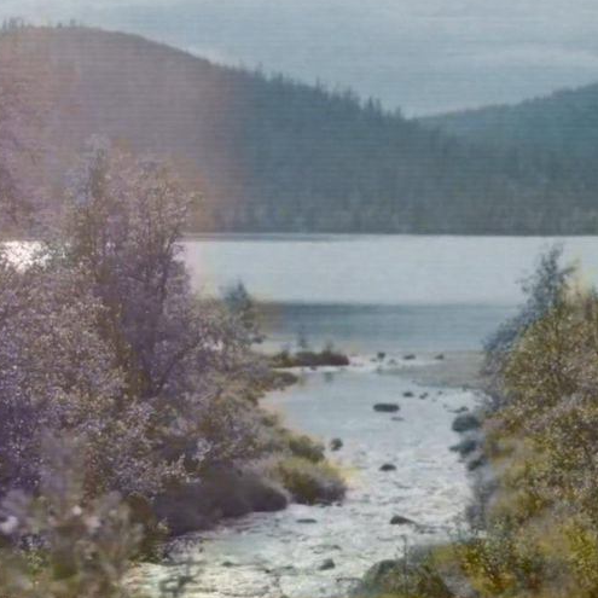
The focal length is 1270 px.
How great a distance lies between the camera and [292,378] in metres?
62.9

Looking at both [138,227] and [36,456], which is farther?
[138,227]

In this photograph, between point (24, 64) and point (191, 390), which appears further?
point (24, 64)

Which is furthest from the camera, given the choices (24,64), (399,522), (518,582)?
(24,64)

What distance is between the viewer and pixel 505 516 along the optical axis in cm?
2589

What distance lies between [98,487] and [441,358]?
54.9 m

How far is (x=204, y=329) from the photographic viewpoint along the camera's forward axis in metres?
35.1

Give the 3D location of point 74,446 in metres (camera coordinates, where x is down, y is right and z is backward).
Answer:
(0.57, -0.87, -4.90)

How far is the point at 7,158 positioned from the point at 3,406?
27684 mm

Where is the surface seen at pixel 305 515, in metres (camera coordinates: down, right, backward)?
(5.47, 0.15, -32.06)

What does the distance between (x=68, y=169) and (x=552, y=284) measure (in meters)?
22.4

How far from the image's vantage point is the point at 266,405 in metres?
52.4

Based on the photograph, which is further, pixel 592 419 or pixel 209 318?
pixel 209 318

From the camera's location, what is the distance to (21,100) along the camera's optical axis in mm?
47046

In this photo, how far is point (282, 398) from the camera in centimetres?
5603

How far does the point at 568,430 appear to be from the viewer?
2346cm

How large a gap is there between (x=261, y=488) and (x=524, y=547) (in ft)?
43.9

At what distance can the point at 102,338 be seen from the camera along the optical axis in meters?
32.0

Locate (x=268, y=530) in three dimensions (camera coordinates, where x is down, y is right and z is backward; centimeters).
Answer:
(552, -72, -3011)

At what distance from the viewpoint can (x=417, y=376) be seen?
66.3 meters

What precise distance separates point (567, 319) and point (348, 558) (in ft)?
52.3

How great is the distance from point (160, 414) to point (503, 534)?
39.5 ft

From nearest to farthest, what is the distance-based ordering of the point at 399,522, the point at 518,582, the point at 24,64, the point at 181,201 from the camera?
the point at 518,582
the point at 399,522
the point at 181,201
the point at 24,64
